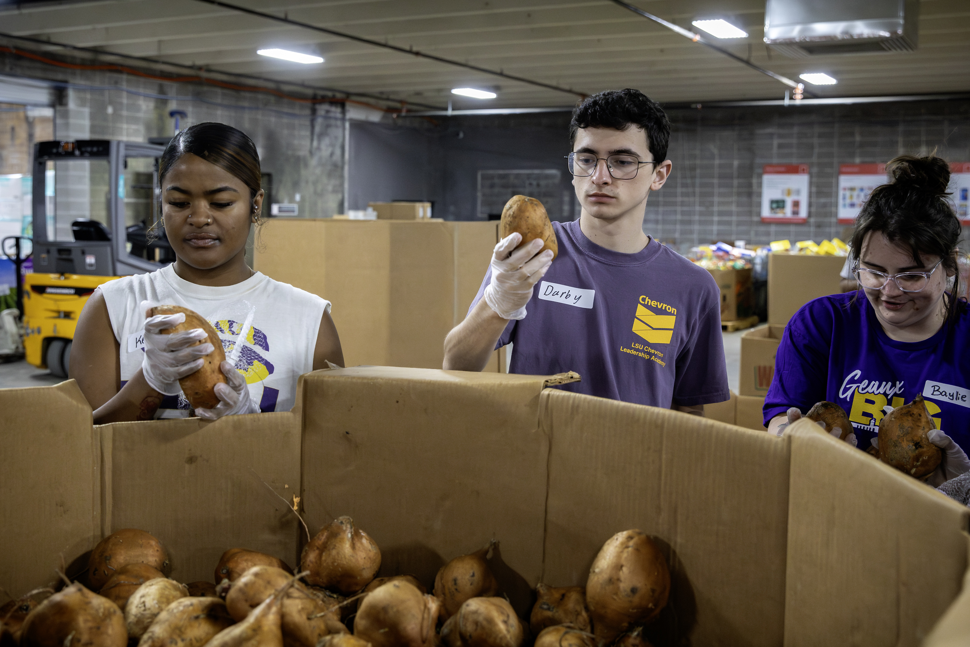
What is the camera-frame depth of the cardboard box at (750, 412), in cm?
268.8
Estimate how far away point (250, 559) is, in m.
1.081
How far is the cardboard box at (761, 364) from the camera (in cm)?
332.8
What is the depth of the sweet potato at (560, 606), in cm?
103.0
